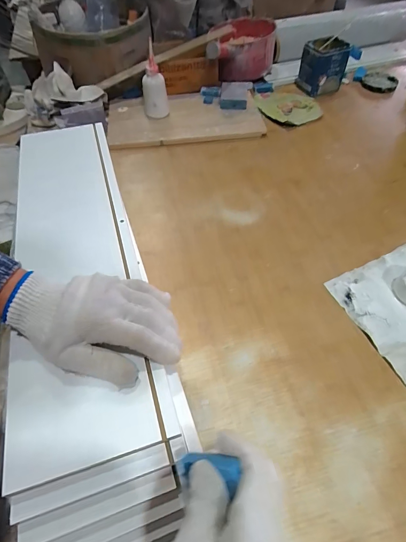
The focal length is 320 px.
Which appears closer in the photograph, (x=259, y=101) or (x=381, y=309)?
(x=381, y=309)

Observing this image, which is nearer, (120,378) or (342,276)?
(120,378)

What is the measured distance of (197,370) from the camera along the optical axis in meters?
0.45

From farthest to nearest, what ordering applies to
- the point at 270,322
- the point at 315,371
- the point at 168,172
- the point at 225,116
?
the point at 225,116, the point at 168,172, the point at 270,322, the point at 315,371

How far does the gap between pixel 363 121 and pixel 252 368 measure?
77.6 centimetres

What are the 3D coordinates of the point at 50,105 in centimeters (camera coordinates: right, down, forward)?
(-39.6, -42.9, 82.6)

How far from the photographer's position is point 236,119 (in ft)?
2.68

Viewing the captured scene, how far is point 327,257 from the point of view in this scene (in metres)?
0.57

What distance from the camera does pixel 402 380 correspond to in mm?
428

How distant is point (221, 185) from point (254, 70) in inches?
18.12

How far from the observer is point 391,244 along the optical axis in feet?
1.90

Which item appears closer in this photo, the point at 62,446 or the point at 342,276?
the point at 62,446

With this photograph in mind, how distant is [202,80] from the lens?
912mm

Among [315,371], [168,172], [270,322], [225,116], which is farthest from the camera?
[225,116]

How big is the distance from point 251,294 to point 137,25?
78.2 cm

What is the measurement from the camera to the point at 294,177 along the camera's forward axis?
2.287ft

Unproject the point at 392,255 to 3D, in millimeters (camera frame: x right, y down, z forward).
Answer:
(333, -27, 559)

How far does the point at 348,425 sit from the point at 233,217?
400 millimetres

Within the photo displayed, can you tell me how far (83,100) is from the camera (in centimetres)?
79.9

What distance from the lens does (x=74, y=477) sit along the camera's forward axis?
0.26 m

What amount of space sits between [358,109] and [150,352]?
92.3cm

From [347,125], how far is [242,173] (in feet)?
1.21

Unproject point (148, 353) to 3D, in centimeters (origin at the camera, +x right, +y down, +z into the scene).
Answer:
(-5.1, 7.8, 29.9)
